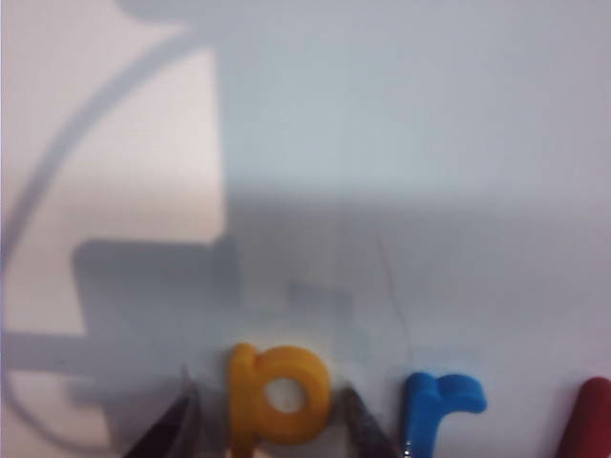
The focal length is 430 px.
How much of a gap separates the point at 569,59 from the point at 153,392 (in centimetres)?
11.1

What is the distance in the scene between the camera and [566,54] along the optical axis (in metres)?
0.073

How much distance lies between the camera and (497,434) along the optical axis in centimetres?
10.3

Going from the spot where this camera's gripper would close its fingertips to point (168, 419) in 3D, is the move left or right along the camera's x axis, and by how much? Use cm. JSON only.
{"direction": "left", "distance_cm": 1.8}

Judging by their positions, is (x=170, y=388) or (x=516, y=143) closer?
(x=516, y=143)

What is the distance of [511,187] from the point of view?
3.20 inches

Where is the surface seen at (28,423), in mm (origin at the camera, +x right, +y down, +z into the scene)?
(-73, 51, 112)

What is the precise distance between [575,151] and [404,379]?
5.9 cm

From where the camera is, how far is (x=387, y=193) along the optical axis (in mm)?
83

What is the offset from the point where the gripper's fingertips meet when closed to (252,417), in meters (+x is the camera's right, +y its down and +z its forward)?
(-0.004, 0.006, 0.004)

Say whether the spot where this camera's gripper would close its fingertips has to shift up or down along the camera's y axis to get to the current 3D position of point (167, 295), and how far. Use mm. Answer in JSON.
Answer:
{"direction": "up", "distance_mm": 22}

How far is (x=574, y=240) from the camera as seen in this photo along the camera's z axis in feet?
0.276

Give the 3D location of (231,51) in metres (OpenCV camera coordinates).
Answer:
(-0.014, -0.031, 0.076)

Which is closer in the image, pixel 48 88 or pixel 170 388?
pixel 48 88

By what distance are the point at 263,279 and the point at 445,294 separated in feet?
0.126

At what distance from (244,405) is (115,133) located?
6.4cm

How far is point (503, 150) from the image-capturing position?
7.9 centimetres

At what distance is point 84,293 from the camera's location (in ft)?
0.317

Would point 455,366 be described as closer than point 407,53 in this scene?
No

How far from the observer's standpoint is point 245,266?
9.1 cm

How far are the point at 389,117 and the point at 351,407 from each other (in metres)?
0.058

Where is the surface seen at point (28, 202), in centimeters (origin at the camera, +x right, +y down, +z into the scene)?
(-5.8, -0.5, 9.0)

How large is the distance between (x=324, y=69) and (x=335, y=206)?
0.025 m

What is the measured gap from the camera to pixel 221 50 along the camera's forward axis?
76 millimetres

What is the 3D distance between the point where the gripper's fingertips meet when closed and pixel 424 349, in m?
0.035
